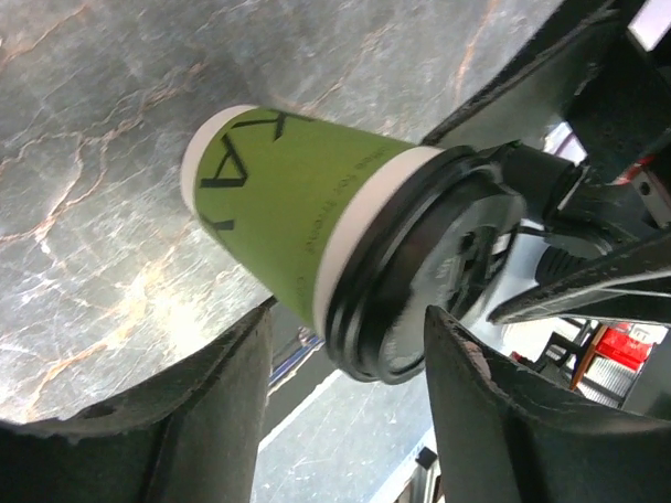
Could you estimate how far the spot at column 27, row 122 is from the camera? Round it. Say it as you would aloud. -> sixteen centimetres
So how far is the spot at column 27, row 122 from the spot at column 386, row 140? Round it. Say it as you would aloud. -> twelve centimetres
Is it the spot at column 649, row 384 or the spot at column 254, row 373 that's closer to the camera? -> the spot at column 254, row 373
